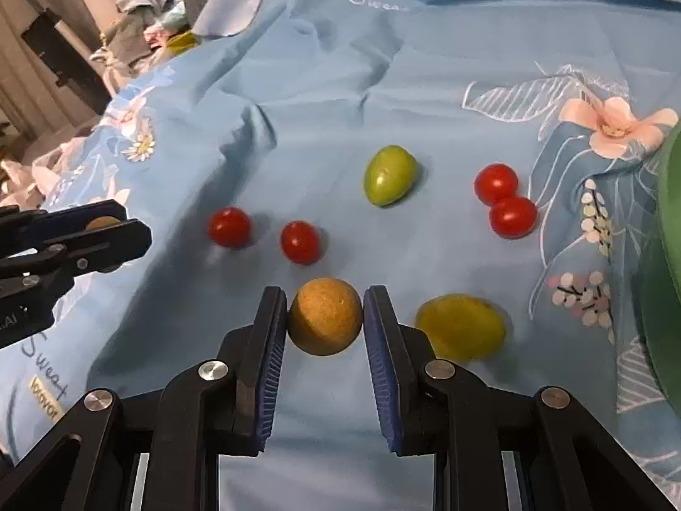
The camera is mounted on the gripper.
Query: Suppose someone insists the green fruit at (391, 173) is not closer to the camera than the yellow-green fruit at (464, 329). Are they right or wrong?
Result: Right.
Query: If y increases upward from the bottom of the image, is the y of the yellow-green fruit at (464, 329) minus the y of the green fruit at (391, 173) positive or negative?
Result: Negative.
